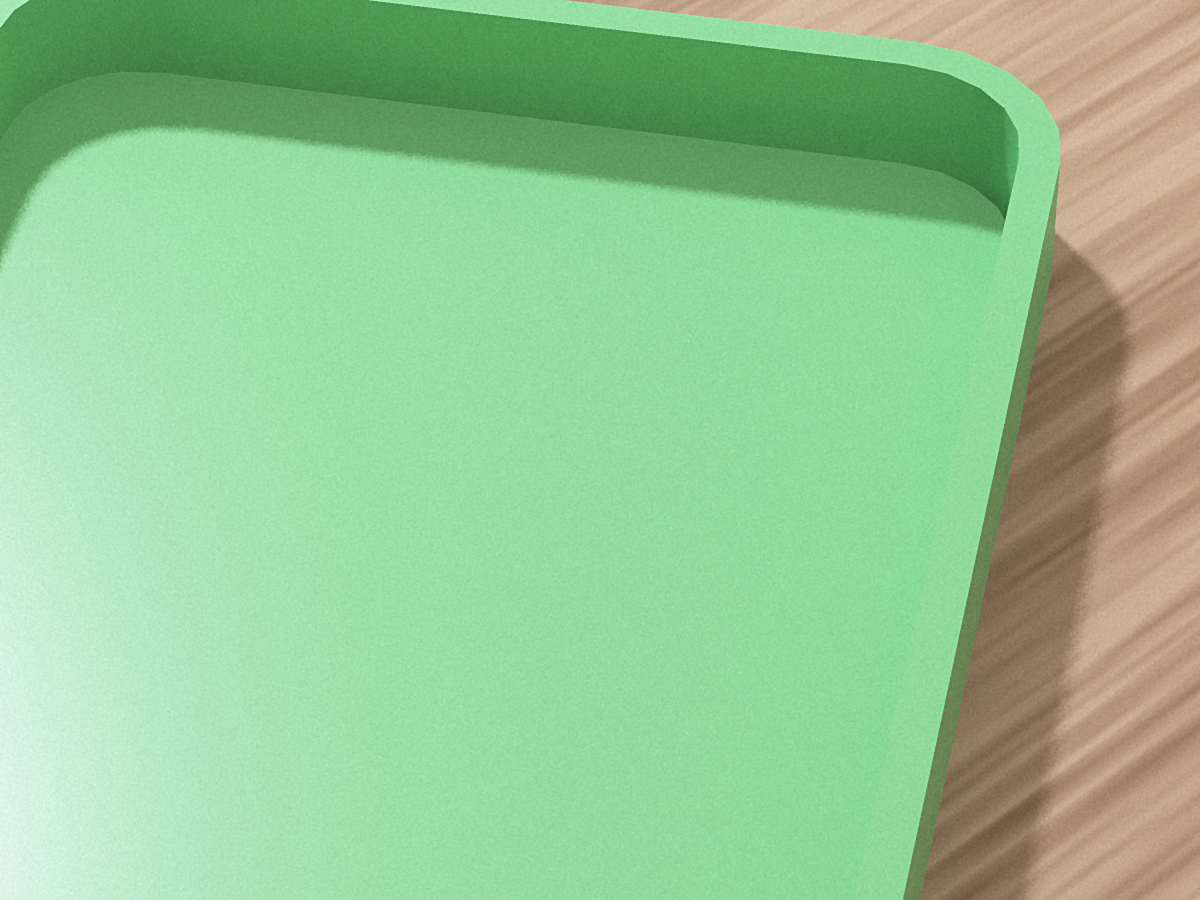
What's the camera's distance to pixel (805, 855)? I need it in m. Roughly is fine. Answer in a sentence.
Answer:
Pixel (805, 855) lies at roughly 0.84 meters from the camera.
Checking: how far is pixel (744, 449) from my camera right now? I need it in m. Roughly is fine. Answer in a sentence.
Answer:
Looking through the camera, pixel (744, 449) is about 0.92 meters away.
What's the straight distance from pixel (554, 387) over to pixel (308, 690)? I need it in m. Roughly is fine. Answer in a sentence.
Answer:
As the crow flies, pixel (554, 387) to pixel (308, 690) is 0.09 meters.
